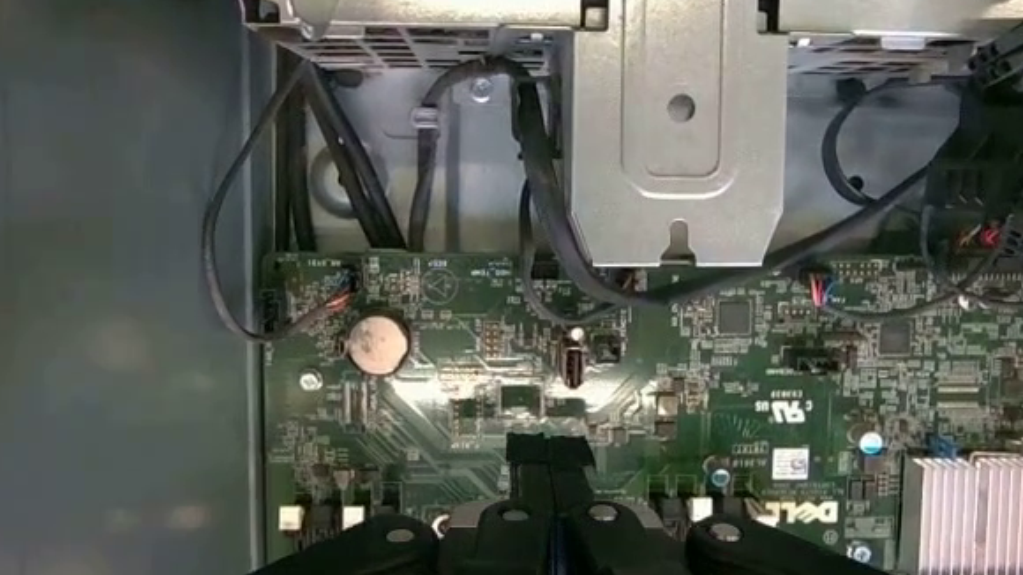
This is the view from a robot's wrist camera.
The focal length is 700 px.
Determine the physical width of the coin battery. Reply in plain English. -> roughly 22 mm
